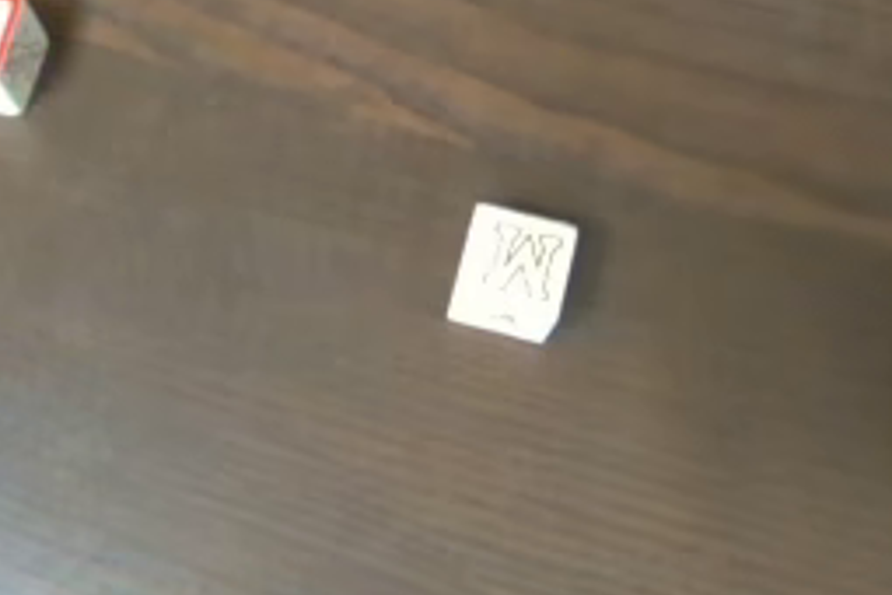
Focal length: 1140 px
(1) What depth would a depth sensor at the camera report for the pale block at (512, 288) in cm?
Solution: 32.3
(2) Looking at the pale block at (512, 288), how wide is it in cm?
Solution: 3.0
